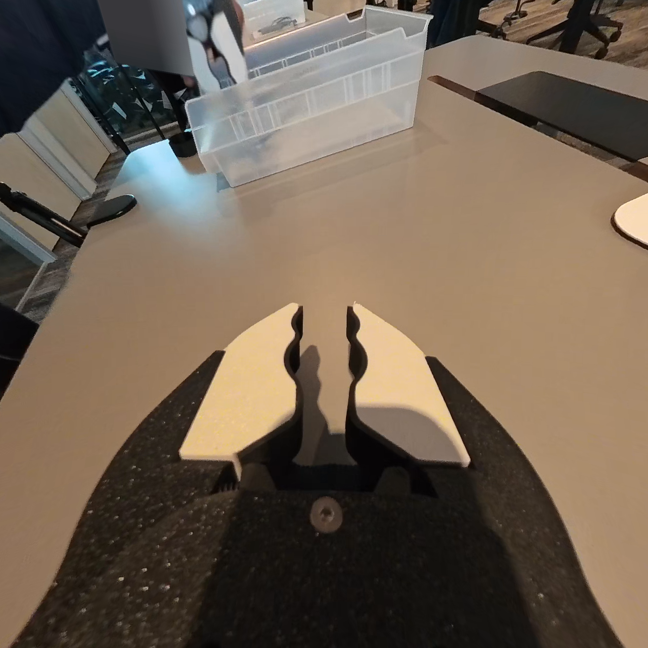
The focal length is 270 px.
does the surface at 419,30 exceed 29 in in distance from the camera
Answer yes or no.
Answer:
No.
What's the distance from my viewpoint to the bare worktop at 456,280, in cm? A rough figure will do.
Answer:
21 cm.
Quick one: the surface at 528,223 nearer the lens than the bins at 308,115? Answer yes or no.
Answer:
Yes.
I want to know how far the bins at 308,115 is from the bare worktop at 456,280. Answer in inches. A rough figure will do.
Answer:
11 in.
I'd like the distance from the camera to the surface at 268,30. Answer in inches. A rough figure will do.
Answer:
54 in.
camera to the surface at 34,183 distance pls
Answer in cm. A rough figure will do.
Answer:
217 cm.
